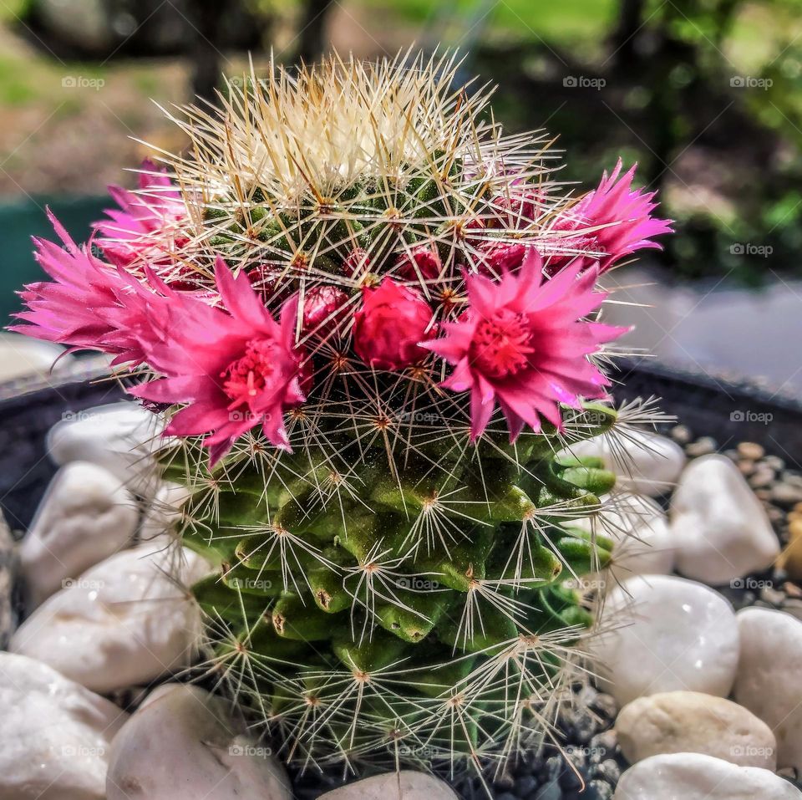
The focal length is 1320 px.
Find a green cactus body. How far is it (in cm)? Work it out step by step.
Position in the image: (397, 590)
Edges: (200, 603), (607, 560)
Size in the image = √((607 - 200)² + (603 - 560)²) = 409 px
Actual size ≈ 5.0 cm
Depth = focal length × actual size / size in the image = 1320 × 5.0 / 409 = 16.1 cm
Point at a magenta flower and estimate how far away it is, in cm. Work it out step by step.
Position in the image: (526, 346)
Edges: (471, 401), (596, 274)
Size in the image = √((596 - 471)² + (401 - 274)²) = 178 px
Actual size ≈ 1.9 cm
Depth = focal length × actual size / size in the image = 1320 × 1.9 / 178 = 14.1 cm
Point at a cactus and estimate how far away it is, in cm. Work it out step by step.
Position in the image: (371, 402)
Edges: (306, 71), (441, 763)
Size in the image = √((441 - 306)² + (763 - 71)²) = 705 px
Actual size ≈ 8.2 cm
Depth = focal length × actual size / size in the image = 1320 × 8.2 / 705 = 15.4 cm
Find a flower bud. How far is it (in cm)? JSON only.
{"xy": [392, 326], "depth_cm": 14.1}
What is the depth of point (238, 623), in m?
0.17
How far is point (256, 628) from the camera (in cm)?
16.8
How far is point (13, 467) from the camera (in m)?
0.22
